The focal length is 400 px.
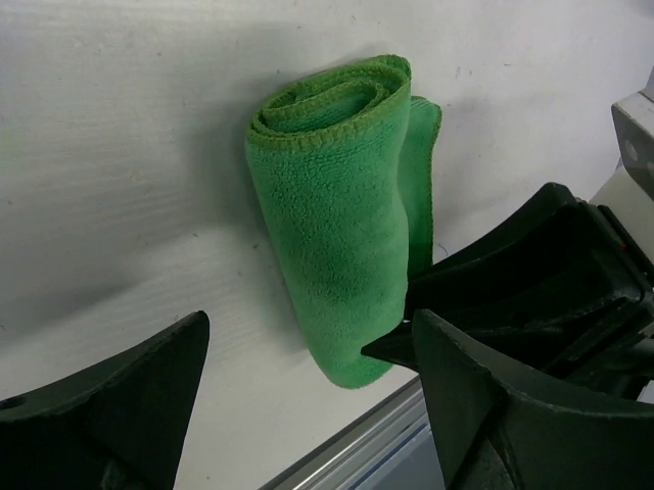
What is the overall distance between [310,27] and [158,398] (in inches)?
6.19

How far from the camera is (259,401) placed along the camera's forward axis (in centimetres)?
24.2

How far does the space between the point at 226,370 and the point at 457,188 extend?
20.9 centimetres

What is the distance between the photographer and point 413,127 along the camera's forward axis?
8.04 inches

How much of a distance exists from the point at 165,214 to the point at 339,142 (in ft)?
0.26

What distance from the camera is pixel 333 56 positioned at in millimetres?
186

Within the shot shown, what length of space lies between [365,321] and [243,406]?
101 millimetres

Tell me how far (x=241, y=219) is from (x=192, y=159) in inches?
1.46

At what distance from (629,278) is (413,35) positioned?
15.9 centimetres

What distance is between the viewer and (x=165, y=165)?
0.506ft

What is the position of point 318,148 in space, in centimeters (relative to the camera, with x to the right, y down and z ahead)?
(-0.5, -3.3, 13.3)

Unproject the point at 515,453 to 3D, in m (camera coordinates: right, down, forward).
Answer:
(0.032, 0.036, 0.069)

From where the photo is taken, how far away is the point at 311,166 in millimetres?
137

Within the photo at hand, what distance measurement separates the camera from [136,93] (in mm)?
138

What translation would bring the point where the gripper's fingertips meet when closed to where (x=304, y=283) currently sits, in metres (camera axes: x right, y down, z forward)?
(-0.005, -0.009, 0.027)

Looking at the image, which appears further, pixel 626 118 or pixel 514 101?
pixel 514 101

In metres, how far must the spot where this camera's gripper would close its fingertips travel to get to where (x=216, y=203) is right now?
0.07

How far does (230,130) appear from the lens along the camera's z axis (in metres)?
0.17

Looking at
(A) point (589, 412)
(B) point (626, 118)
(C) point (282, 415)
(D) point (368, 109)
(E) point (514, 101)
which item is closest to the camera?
(A) point (589, 412)

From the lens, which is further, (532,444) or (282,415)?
(282,415)

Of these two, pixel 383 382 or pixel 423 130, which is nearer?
pixel 423 130

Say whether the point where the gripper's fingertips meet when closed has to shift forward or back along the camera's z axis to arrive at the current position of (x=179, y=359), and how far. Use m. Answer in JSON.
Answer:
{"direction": "back", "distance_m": 0.033}

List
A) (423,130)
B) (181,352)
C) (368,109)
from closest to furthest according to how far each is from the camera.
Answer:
(181,352) < (368,109) < (423,130)

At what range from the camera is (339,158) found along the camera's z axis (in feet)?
0.44

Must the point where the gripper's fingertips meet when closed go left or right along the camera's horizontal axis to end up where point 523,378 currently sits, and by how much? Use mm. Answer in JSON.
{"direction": "right", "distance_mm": 48}

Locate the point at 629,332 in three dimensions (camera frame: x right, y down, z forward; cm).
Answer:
(12.4, 3.5, 16.5)

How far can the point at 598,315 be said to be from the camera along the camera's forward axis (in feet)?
0.53
